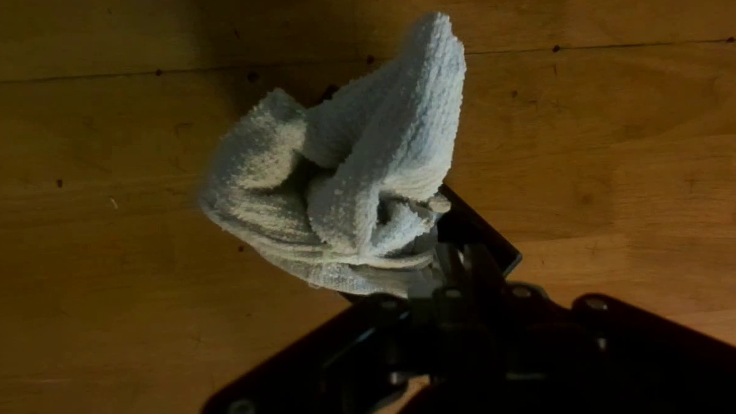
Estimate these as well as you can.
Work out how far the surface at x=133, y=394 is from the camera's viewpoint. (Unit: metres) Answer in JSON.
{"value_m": 0.379}
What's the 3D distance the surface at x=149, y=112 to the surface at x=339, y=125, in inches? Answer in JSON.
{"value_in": 8.8}
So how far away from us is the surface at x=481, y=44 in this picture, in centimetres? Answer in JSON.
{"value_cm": 35.2}
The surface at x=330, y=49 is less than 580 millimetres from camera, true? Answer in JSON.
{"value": true}
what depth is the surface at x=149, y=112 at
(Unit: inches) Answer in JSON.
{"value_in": 13.7}
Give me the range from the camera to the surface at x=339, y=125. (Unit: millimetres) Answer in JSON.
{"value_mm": 191}
